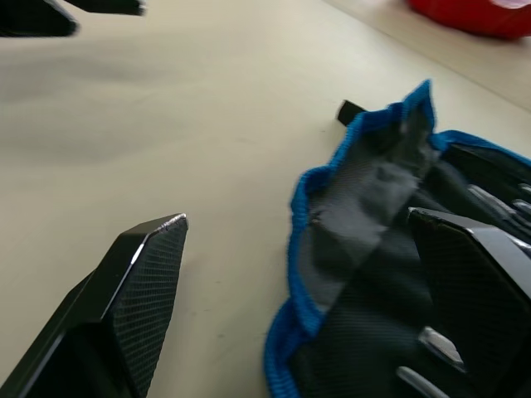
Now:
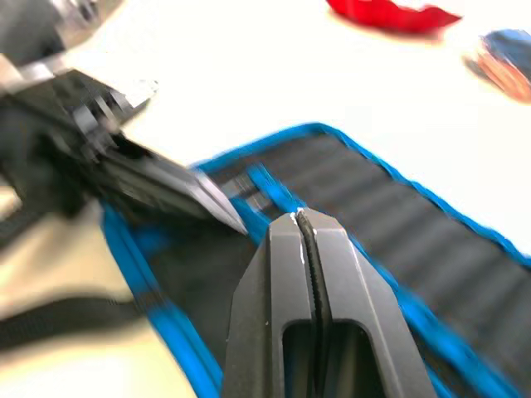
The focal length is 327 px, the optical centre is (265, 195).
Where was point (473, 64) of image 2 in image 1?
out of view
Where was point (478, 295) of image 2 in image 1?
out of view
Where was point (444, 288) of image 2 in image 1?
out of view
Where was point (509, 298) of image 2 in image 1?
out of view
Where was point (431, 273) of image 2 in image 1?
out of view
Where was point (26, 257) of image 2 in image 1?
hidden
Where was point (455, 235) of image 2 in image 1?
out of view
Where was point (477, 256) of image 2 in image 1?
out of view
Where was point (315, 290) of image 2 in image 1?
on the gripper
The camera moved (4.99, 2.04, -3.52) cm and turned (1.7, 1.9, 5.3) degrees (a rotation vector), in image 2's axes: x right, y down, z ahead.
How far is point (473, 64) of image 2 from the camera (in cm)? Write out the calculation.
In image 1: out of view, so can't triangulate
Estimated depth ≈ 41.0 cm
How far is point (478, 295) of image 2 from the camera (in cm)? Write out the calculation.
In image 1: out of view, so can't triangulate
Estimated depth ≈ 15.5 cm
